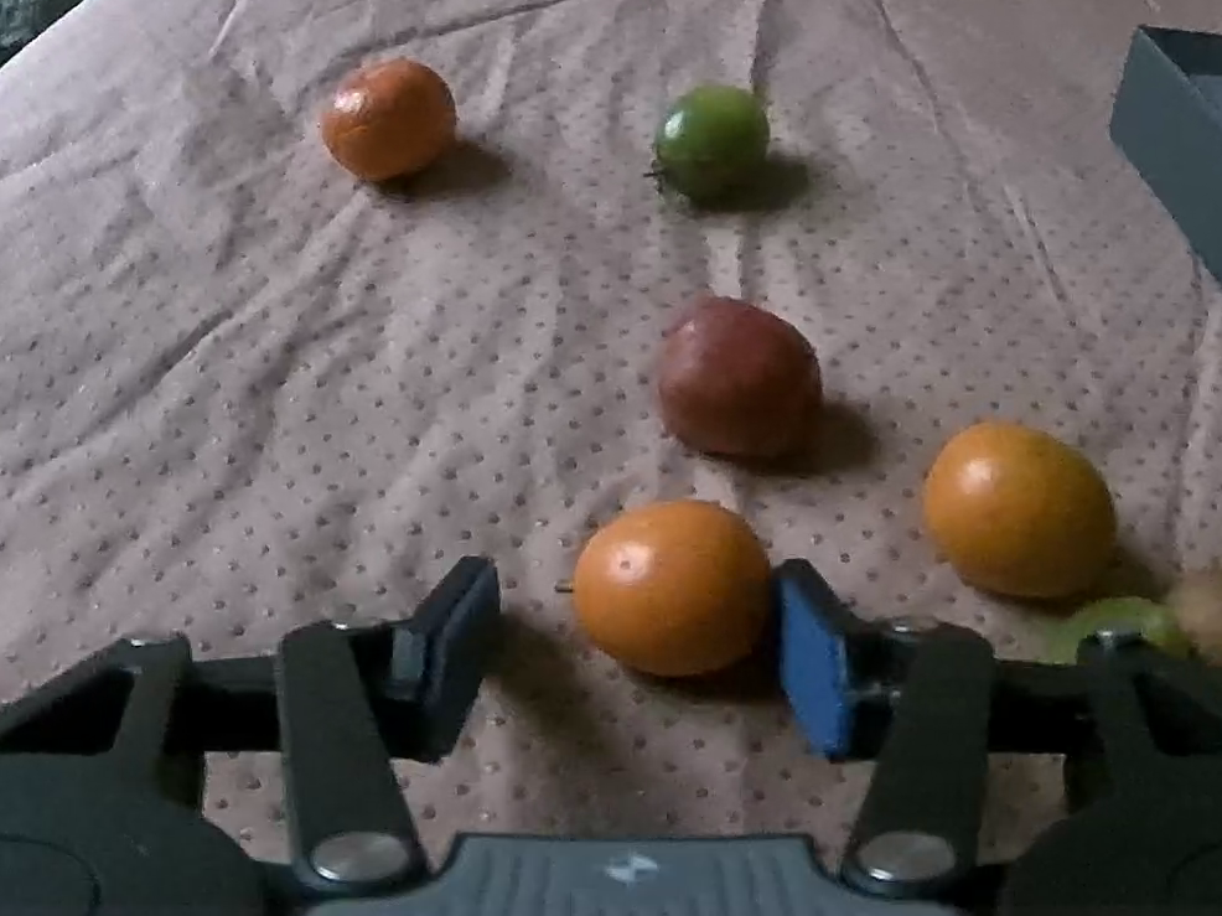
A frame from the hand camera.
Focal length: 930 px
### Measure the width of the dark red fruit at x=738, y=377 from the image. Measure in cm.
Looks like 3.6 cm.

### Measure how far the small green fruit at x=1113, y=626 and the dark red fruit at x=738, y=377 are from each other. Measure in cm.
Roughly 8.8 cm.

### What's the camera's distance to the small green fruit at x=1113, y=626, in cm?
Depth: 14.2 cm.

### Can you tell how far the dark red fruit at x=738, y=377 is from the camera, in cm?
Estimated at 18.5 cm.

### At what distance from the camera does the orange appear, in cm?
15.0 cm from the camera.

